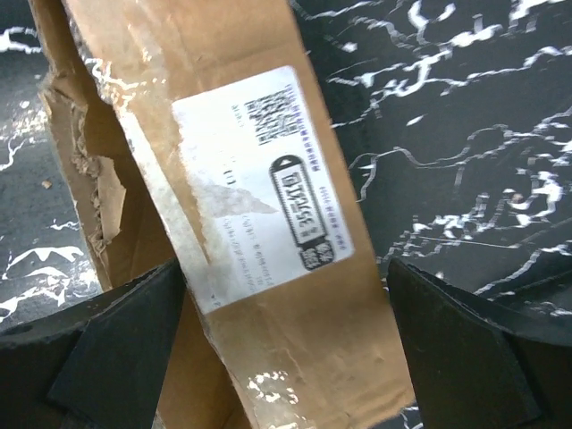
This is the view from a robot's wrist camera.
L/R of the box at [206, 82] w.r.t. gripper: Left.
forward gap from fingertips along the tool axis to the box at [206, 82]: 1.3 in.
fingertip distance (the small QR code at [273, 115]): 2.4 in.
